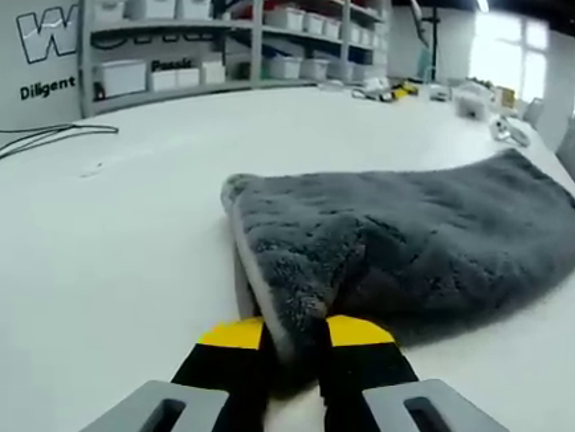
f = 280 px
Distance of point 427,176 from the lens? In mm, please. Number only.

193

Is the white desk at 62,263 less than 340 millimetres away from where the picture was taken? Return a boolean.

true

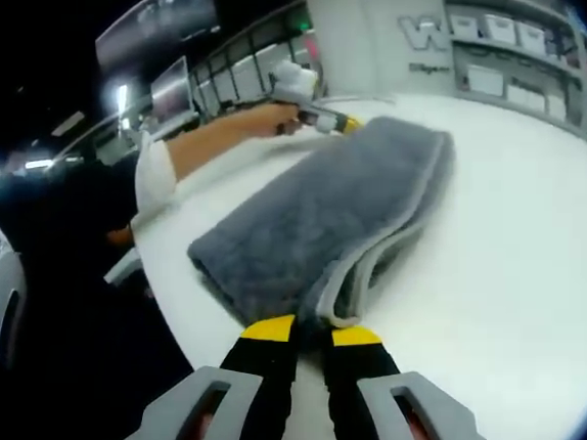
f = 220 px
Distance of point 235,188 from the lens? In mm, please. Number only.

343

Is point 459,70 less than 800 millimetres away from where the picture was taken? Return a boolean.

false

